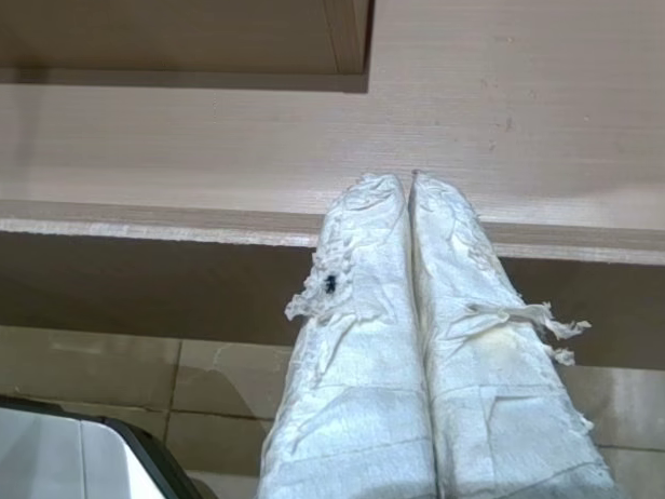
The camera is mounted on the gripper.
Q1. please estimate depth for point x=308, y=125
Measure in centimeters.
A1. The distance from the camera to point x=308, y=125 is 52.4 cm.

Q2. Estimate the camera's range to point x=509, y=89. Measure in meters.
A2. Looking through the camera, point x=509, y=89 is about 0.515 m away.

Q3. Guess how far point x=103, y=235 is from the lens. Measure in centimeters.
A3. The z-distance from the camera to point x=103, y=235 is 28.8 cm.

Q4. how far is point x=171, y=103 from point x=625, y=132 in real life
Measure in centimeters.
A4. As the crow flies, point x=625, y=132 to point x=171, y=103 is 34.0 cm.

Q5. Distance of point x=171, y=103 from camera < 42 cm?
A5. no

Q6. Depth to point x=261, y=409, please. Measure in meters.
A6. The distance from the camera to point x=261, y=409 is 0.714 m.

